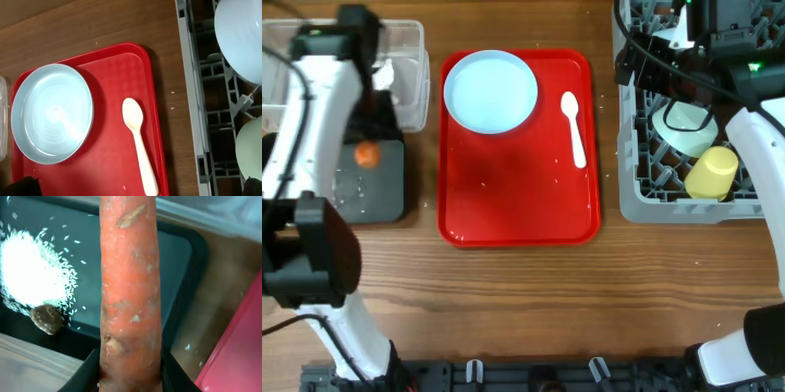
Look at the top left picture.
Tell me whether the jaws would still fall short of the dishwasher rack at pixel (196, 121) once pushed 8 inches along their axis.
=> Nope.
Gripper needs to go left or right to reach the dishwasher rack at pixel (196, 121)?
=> Right, that's it.
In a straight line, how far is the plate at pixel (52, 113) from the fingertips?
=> 365 millimetres from the fingertips.
